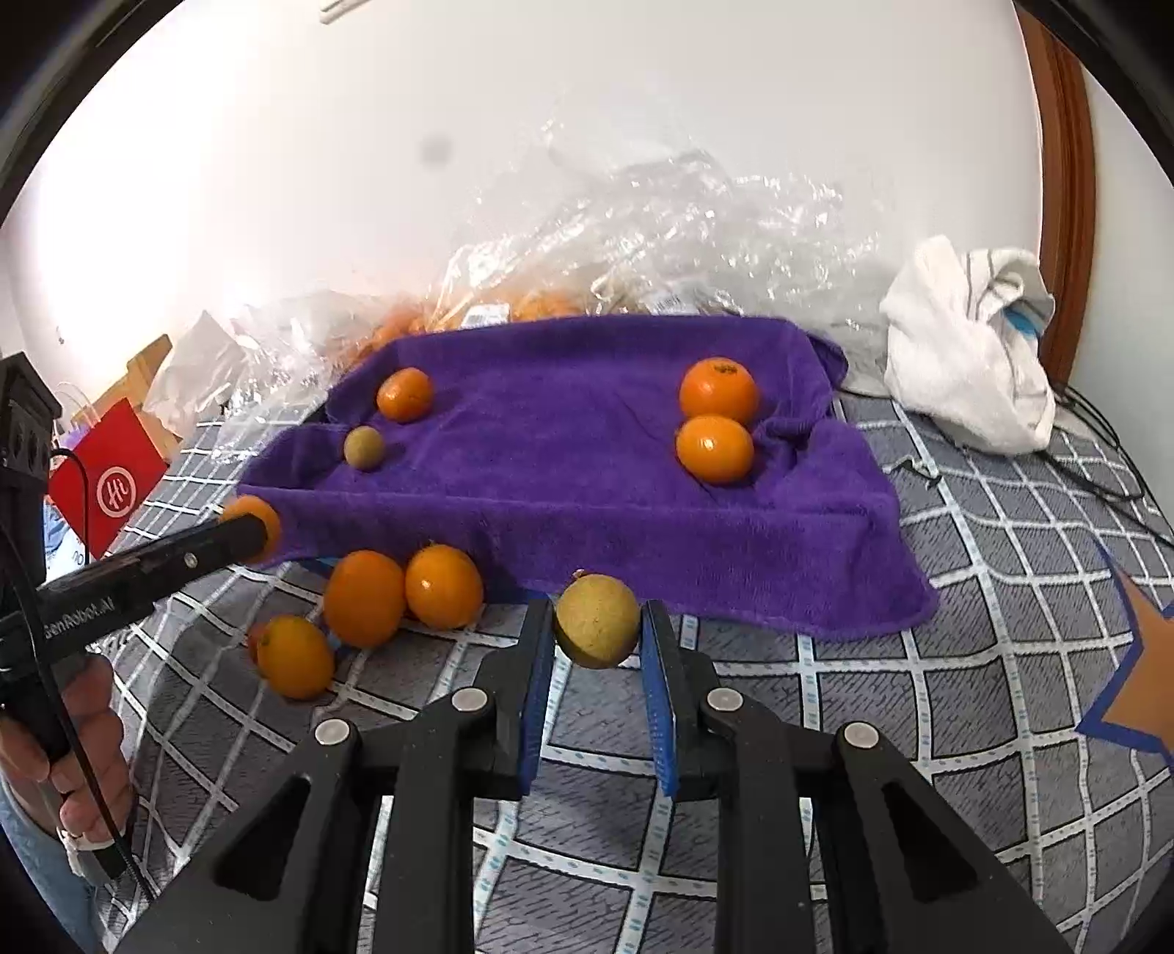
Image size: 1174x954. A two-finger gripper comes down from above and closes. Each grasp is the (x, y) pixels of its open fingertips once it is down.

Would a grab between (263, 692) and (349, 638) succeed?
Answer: No

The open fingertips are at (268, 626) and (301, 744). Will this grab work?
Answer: No

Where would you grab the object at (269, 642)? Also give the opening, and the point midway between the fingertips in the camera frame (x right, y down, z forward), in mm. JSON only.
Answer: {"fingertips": [[299, 610], [313, 733]], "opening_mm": 66, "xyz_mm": [-120, 69, 150]}

